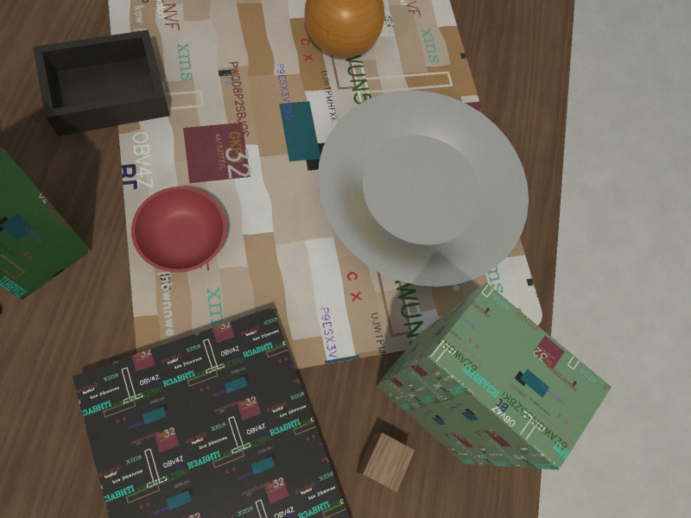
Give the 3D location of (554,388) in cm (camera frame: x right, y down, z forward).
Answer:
(12.7, 7.9, 34.4)

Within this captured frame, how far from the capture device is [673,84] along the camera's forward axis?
1.865 meters

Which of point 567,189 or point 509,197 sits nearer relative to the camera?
point 509,197

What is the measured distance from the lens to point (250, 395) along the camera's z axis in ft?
1.498

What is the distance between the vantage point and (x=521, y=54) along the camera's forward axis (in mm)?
638

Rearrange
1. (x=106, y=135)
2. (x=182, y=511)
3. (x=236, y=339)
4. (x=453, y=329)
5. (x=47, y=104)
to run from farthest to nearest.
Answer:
(x=106, y=135), (x=47, y=104), (x=236, y=339), (x=182, y=511), (x=453, y=329)

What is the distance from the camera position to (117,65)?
0.558 meters

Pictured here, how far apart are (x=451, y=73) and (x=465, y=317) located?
35.6 centimetres

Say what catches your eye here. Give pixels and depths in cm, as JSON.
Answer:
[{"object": "plate", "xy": [423, 188], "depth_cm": 56.0}, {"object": "box", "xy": [495, 386], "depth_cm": 34.0}, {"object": "block", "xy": [385, 461], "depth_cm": 44.7}, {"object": "tray", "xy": [100, 80], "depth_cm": 55.0}]

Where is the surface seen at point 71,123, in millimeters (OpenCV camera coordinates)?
(-250, -123, 518)

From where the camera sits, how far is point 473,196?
565 mm

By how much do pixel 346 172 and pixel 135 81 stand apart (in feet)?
0.740

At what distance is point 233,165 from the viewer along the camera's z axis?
21.42 inches

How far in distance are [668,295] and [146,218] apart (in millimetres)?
1564

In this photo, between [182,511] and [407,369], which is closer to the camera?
[407,369]

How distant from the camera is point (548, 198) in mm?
583

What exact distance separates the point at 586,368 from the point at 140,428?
1.067 feet

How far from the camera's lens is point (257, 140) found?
1.825 feet
